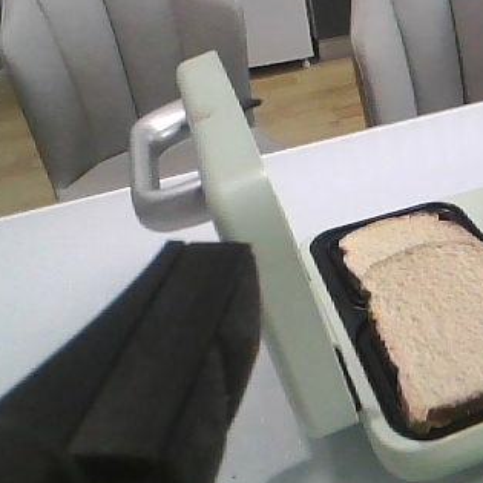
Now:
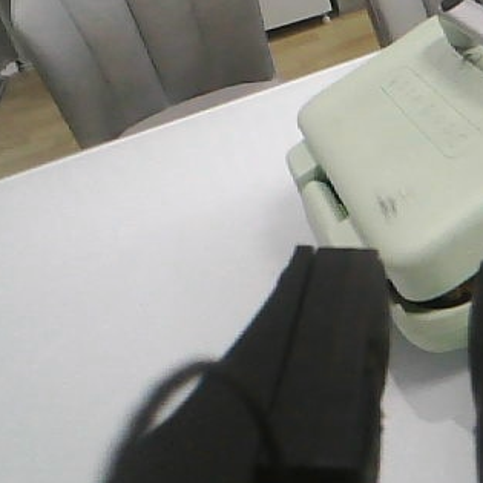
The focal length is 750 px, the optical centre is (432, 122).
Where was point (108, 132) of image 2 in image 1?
[78, 163]
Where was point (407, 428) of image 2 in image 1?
out of view
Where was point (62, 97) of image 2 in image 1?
[37, 126]
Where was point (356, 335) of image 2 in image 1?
on the gripper
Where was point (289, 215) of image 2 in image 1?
hidden
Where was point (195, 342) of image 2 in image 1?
hidden
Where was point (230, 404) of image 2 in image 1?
on the gripper
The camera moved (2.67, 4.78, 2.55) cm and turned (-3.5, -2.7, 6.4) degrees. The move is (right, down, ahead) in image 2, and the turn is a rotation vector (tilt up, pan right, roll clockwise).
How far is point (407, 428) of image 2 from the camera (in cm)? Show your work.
Same point in image 1: out of view, so can't triangulate
Depth ~ 42.7 cm
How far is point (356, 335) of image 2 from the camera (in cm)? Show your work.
Same point in image 1: it moves with the camera, so can't triangulate
Depth ~ 9.1 cm
